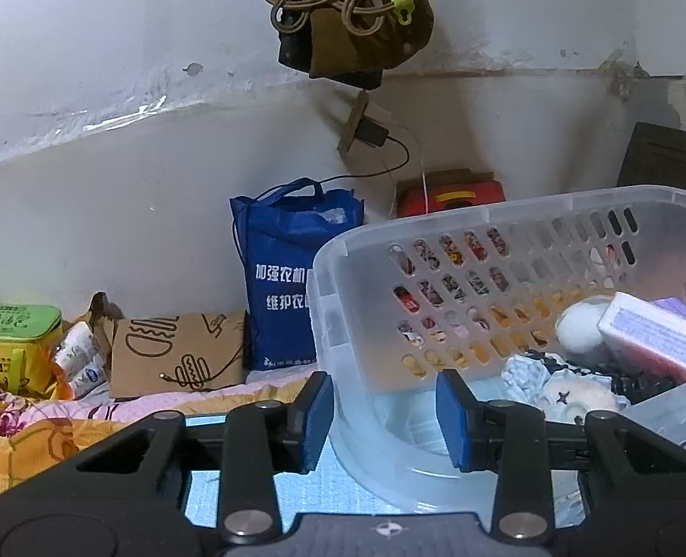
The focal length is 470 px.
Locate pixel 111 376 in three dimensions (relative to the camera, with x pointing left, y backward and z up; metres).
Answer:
(0.510, -0.911, -0.210)

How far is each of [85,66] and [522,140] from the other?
1019mm

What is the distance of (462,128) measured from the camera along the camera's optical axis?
1.017 metres

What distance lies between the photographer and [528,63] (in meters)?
0.989

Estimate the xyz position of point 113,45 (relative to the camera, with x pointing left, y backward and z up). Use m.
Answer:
(0.470, -0.765, 0.461)

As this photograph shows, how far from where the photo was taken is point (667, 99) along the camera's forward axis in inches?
38.21

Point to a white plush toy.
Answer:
[564, 386]

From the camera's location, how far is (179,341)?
0.945 m

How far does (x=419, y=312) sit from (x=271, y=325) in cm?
68.0

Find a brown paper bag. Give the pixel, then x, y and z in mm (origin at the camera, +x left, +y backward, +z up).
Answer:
(175, 351), at (355, -931, -152)

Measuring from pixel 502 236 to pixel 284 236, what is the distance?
0.642 metres

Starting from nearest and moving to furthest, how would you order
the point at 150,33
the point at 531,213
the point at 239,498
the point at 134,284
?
the point at 239,498, the point at 531,213, the point at 150,33, the point at 134,284

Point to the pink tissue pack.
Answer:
(662, 343)

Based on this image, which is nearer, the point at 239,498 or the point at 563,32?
the point at 239,498

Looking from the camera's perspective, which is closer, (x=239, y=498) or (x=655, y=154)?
(x=239, y=498)

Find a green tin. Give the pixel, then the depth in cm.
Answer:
[5, 343], 75.4 cm

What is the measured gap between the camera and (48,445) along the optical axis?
1.987 ft

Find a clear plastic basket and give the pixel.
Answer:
(509, 224)

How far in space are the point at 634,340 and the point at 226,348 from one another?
852mm

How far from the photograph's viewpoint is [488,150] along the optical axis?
105.3 cm

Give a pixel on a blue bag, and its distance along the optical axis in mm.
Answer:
(285, 274), 882 mm

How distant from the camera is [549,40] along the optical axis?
3.198 ft

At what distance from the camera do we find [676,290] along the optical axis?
10.12 inches
